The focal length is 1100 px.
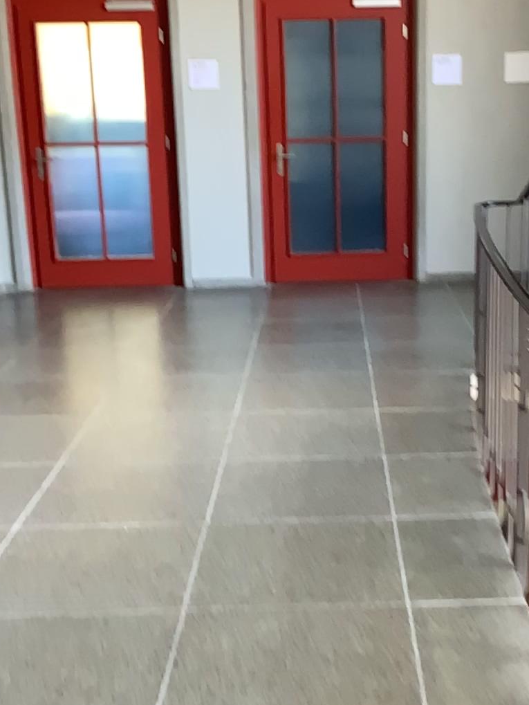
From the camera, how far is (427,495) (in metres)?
4.28

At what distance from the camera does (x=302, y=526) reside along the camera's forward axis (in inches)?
158

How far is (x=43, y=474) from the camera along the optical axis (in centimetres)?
460

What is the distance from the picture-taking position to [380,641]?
10.4 feet

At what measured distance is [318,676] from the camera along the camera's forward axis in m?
3.00

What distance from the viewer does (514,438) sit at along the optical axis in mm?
3454

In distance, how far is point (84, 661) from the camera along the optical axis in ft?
10.3

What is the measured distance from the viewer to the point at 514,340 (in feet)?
10.9

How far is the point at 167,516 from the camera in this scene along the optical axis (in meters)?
4.14
